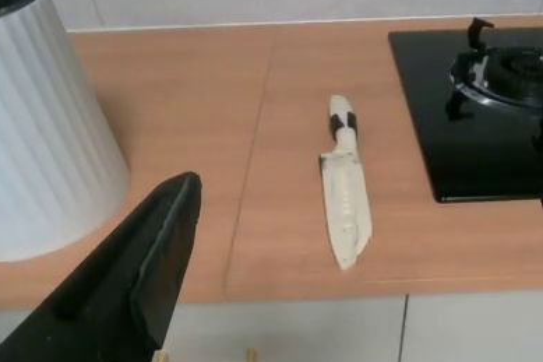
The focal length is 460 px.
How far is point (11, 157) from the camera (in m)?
0.352
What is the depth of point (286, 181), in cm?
47.1
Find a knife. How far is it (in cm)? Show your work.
Pixel: (344, 197)
Endpoints: (323, 184), (365, 178)
Span in the image = sqrt((365 - 323)^2 + (184 - 178)^2) = 42 px
Physical span ≈ 4.1 cm
Distance from the camera = focal length * physical span / span in the image = 460 * 4.1 / 42 = 44.9 cm
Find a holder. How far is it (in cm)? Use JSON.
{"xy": [0, 112], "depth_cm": 33.2}
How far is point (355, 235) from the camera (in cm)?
40.9
